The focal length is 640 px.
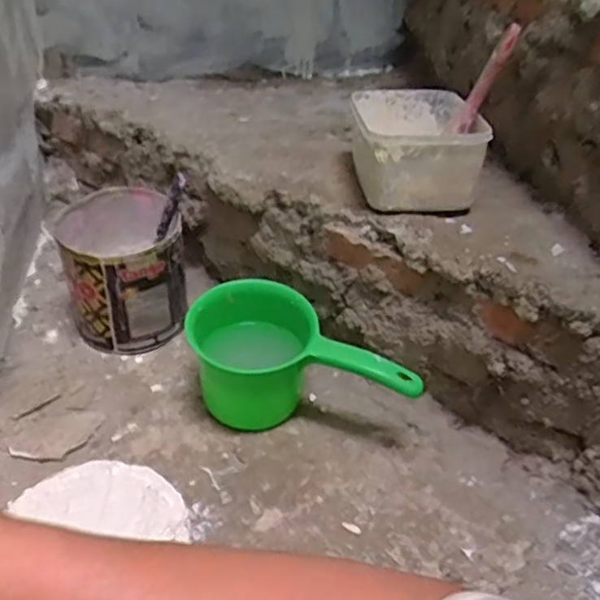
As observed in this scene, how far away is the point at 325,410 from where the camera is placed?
73.0 centimetres

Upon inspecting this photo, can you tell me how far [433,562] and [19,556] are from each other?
0.420m

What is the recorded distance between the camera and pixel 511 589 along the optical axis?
57.0cm

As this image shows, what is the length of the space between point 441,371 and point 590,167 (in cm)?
25.2

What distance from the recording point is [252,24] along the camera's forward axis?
3.282ft

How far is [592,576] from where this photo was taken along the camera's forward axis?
0.582 m

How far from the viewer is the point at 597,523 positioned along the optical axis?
605 mm

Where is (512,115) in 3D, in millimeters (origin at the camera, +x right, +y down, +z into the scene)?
(251, -218, 750)

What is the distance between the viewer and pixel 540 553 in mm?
593

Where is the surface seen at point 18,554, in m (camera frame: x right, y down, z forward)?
(-0.120, 0.108, 0.271)

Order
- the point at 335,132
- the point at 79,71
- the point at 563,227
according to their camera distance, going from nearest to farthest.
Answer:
1. the point at 563,227
2. the point at 335,132
3. the point at 79,71

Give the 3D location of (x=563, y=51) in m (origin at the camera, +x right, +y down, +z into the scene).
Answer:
(0.258, -0.244, 0.624)

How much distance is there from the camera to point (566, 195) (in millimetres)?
667

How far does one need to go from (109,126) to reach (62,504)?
0.517 metres

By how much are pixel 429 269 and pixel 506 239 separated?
86 mm

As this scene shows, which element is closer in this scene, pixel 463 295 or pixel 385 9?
pixel 463 295

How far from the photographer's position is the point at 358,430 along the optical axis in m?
0.707

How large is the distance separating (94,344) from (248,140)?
329mm

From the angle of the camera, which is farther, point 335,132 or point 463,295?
point 335,132

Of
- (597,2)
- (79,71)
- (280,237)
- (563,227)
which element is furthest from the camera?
(79,71)

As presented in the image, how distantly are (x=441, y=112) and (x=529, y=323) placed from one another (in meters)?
0.318

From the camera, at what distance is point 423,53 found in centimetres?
99.6

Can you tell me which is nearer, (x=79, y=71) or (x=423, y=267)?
(x=423, y=267)
